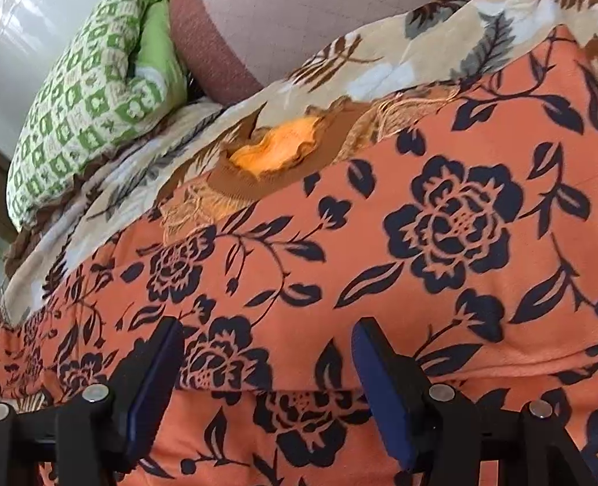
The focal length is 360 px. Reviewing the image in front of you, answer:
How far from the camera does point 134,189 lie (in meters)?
0.43

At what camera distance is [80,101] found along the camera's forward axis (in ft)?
1.36

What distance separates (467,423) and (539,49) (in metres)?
0.19

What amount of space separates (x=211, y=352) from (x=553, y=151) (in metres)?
0.21

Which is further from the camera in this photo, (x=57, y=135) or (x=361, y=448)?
(x=57, y=135)

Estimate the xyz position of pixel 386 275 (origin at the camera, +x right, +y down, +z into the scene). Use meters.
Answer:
(0.042, 0.016, 0.169)

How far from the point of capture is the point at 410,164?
0.20m

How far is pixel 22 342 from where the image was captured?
406 mm

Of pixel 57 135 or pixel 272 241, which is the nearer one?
pixel 272 241

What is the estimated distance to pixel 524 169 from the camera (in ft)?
0.50

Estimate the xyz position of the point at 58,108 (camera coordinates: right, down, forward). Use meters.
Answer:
(-0.378, -0.212, 0.442)

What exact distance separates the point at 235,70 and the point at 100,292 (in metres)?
0.34

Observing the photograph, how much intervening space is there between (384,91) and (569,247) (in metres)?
0.20

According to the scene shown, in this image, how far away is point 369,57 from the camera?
318mm

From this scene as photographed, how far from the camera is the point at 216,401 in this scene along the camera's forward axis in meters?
0.19

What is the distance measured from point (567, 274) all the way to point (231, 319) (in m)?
0.18

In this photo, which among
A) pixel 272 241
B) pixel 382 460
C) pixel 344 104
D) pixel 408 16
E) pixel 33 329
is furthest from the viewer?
pixel 33 329

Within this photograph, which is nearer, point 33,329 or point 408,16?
point 408,16

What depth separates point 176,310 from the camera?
0.777 ft

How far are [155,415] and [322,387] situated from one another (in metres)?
0.09

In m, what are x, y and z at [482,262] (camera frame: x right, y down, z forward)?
(0.084, 0.009, 0.148)

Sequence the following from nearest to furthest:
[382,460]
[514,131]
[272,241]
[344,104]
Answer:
[382,460]
[514,131]
[272,241]
[344,104]

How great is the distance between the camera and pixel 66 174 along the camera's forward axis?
48.0 centimetres
